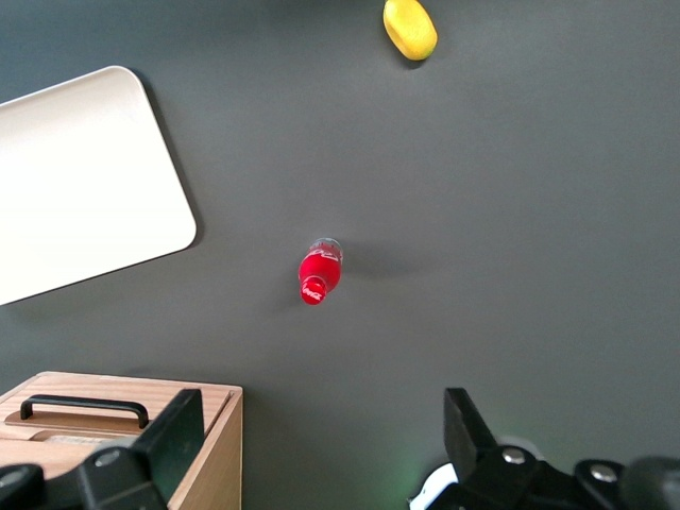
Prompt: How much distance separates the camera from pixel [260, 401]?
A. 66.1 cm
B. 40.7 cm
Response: A.

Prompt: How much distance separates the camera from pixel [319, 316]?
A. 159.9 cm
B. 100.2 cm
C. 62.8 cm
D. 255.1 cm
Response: C.

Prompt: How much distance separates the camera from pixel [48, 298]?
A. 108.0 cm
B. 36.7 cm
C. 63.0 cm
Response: C.

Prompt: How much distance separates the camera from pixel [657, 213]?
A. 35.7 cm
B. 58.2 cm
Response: B.

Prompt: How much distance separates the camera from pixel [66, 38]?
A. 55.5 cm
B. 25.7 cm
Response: A.

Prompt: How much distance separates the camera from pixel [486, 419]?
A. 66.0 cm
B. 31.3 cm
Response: A.

